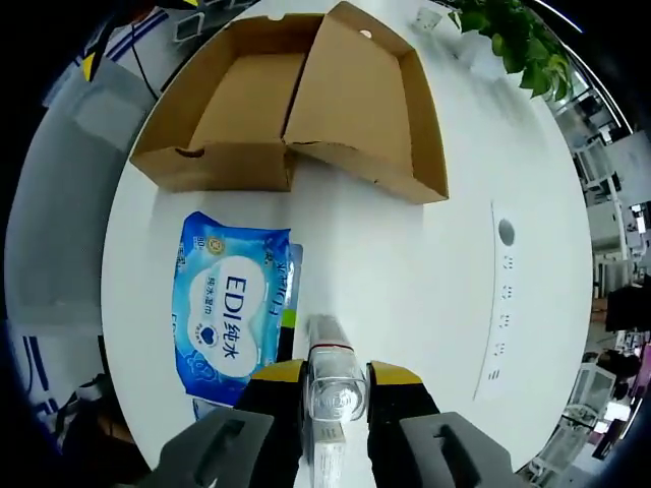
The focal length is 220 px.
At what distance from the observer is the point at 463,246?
0.233 metres

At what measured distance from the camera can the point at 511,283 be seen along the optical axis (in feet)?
0.788

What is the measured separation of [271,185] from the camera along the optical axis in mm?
193

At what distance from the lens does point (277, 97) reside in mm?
217

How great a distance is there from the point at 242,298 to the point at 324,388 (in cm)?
11.5

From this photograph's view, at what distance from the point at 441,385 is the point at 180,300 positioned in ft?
1.019

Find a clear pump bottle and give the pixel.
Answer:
(331, 381)

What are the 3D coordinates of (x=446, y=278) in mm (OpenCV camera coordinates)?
(128, 19, 226)

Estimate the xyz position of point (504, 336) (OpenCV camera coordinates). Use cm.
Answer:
(24.9, 11.1, 23.3)

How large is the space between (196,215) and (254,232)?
6.3cm

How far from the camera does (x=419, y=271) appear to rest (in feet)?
0.731

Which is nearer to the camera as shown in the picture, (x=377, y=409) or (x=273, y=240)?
(x=377, y=409)

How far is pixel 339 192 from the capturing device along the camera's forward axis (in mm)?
219

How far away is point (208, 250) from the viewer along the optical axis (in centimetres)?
17.0

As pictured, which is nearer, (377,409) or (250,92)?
(377,409)

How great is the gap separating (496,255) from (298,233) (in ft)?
0.865

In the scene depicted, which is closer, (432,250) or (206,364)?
(206,364)

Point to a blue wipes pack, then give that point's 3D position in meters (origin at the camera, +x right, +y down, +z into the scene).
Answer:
[233, 305], at (-0.087, 0.038, 0.166)

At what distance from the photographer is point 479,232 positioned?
0.238 meters
